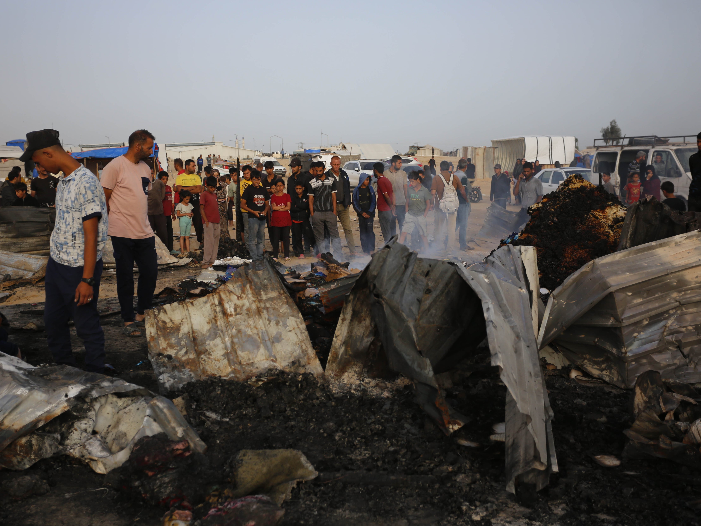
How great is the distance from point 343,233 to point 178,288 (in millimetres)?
7116

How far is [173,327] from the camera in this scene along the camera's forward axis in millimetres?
3703

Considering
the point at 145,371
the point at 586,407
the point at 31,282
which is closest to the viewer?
the point at 586,407

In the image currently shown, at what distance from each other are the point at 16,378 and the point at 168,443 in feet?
3.11

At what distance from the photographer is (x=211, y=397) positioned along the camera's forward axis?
10.9 feet

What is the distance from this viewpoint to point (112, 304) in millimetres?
6282

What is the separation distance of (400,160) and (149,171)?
5.68m

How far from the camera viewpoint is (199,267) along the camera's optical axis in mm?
9146

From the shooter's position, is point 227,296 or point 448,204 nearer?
point 227,296

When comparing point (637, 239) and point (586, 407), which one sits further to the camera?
point (637, 239)

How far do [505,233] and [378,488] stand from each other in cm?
810

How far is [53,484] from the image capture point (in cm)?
249

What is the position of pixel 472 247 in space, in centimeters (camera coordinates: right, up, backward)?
(253, 32, -1027)

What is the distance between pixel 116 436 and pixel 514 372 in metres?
2.11

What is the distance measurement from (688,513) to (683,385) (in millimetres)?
1367

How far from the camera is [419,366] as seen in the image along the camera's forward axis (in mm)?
2918

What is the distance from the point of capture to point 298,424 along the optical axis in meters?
3.09

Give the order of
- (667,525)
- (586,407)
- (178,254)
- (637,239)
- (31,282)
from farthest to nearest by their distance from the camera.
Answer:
(178,254), (31,282), (637,239), (586,407), (667,525)

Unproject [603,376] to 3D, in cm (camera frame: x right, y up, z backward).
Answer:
(190, -85, -373)

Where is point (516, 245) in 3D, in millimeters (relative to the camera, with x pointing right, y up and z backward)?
(1833, 194, -5483)

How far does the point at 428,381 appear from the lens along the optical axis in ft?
9.35

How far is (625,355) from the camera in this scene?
3581 millimetres

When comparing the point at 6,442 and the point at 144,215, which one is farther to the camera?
the point at 144,215
